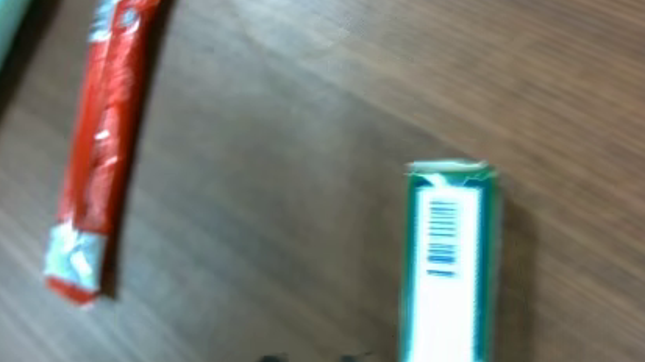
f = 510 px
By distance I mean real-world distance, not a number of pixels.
Next, the distance between the spot at pixel (522, 139) and the spot at pixel (394, 27).
=> 61 millimetres
Which one is less deep in the scene, the spot at pixel (523, 70) or the spot at pixel (160, 264)?
=> the spot at pixel (523, 70)
How far is the spot at pixel (523, 70) located from the spot at pixel (160, 264)?
=> 161 millimetres
What depth does the camera see the spot at pixel (519, 354) at?
=> 168 millimetres
What's the depth of the spot at pixel (522, 139) in this frame?
=> 172 millimetres
how far is the spot at pixel (519, 354) from the spot at pixel (508, 170) in real life
=> 62 millimetres
Work out how far the spot at pixel (394, 27) is from the camera's viewpoint.
=> 189 millimetres
Could you estimate how far the spot at pixel (508, 170) is from the camera?
=> 173 millimetres
